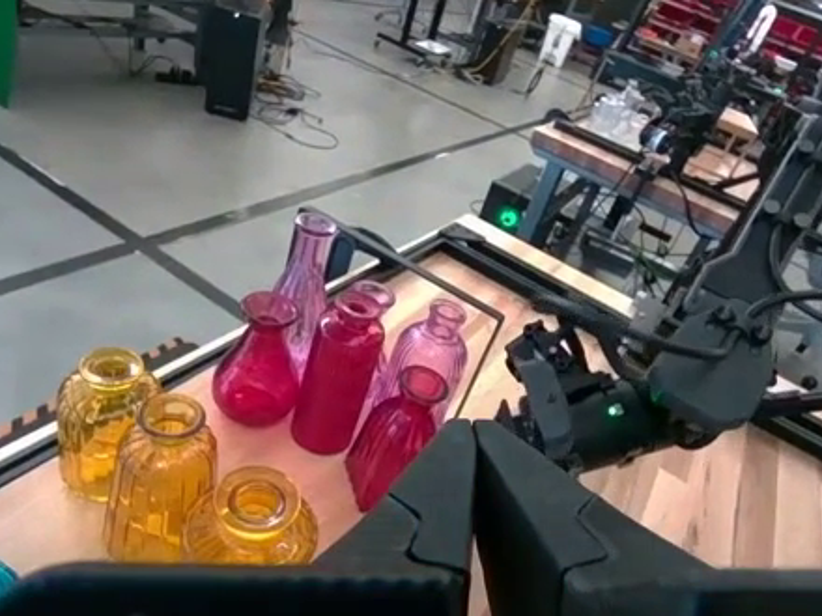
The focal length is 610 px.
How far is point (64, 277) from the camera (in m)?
1.94
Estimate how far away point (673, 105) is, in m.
1.70
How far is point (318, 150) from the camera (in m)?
3.42
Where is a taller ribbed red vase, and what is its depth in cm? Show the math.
Location: (350, 335)
Opposite edges: (307, 362), (371, 383)
Apparent size = sqrt((371 - 307)^2 + (383 - 362)^2) = 67 px
Real size ≈ 5.0 cm
Depth = focal length * real size / apparent size = 610 * 5.0 / 67 = 45.5 cm
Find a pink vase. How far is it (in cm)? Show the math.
Location: (395, 435)
Opposite edges: (353, 487), (440, 375)
Apparent size = sqrt((440 - 353)^2 + (487 - 375)^2) = 142 px
Real size ≈ 10.8 cm
Depth = focal length * real size / apparent size = 610 * 10.8 / 142 = 46.4 cm
